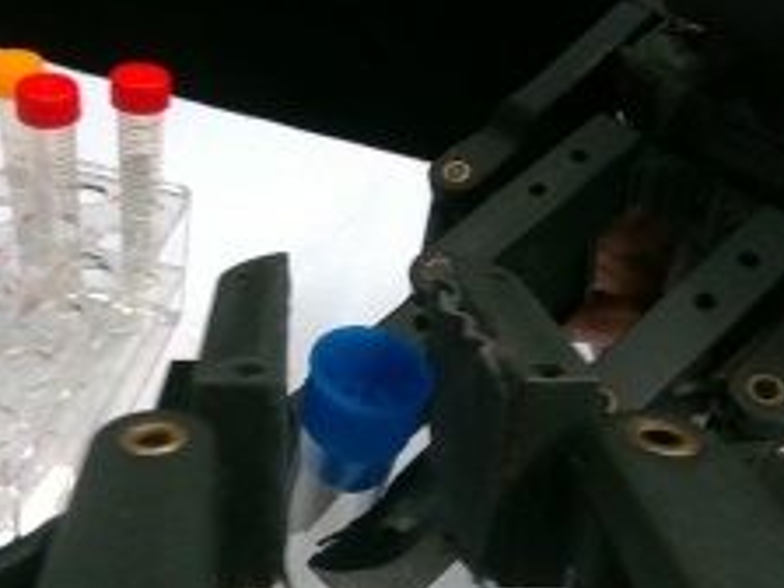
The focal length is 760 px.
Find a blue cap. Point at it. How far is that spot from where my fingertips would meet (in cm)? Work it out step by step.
Where the fingertips would meet: pixel (355, 345), depth ≈ 11.4 cm
Blue cap: pixel (362, 397), depth ≈ 9.8 cm
Forward = object depth - fingertip depth = 9.8 - 11.4 = -1.6 cm
Right of the fingertips ≈ 0.0 cm
Down from the fingertips ≈ 0.6 cm
Distance = √(forward² + right² + down²) = √((-1.6)² + 0.0² + 0.6²) = 1.7 cm
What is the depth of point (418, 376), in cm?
10.1
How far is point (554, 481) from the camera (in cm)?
7.5
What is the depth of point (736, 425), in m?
0.107
